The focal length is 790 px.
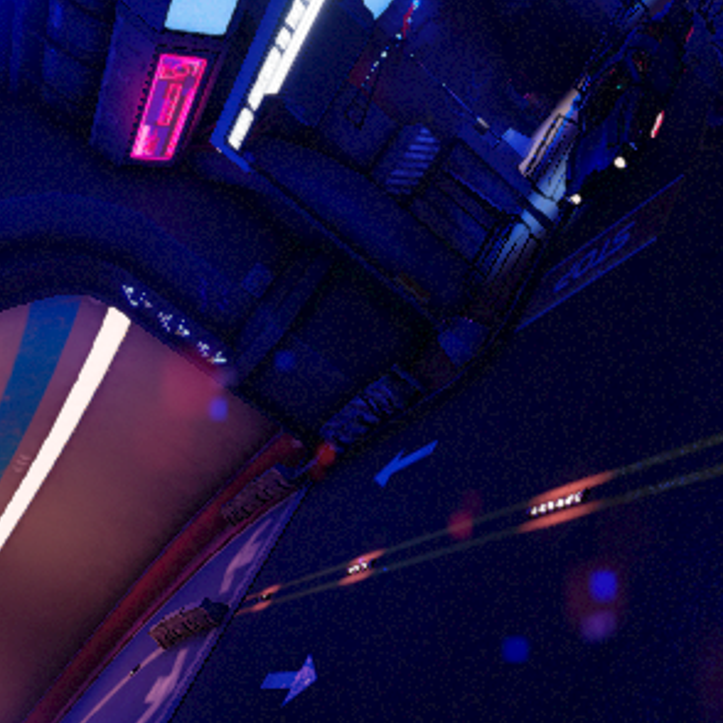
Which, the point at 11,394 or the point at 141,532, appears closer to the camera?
the point at 11,394

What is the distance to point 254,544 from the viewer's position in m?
26.8

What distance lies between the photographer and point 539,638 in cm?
863

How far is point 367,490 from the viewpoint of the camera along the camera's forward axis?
19006 millimetres

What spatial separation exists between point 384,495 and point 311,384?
22.4 ft

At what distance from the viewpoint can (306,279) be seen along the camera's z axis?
74.4 ft

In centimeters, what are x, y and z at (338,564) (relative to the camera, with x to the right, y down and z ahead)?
(-51, 460, 1707)

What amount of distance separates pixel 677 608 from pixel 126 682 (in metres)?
29.0

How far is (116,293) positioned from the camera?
25.9 meters

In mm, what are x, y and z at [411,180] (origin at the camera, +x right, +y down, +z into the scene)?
(1489, -4957, 23689)

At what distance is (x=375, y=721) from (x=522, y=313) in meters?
10.0

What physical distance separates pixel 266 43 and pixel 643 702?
1261 centimetres

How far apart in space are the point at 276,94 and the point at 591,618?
11.5 m

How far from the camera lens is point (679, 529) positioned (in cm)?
788

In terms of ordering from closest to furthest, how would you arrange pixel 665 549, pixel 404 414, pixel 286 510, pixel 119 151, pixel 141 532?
pixel 665 549
pixel 404 414
pixel 119 151
pixel 286 510
pixel 141 532

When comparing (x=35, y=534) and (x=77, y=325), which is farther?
(x=35, y=534)

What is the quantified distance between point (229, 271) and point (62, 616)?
91.0ft

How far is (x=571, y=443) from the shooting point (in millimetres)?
11337

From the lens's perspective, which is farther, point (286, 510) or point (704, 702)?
point (286, 510)

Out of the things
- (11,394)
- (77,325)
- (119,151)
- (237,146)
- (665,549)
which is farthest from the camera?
(11,394)

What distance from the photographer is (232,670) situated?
1867 cm

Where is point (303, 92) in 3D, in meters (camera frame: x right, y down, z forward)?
(-1.02, -4.72, 15.31)

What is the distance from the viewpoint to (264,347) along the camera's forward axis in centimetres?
2277
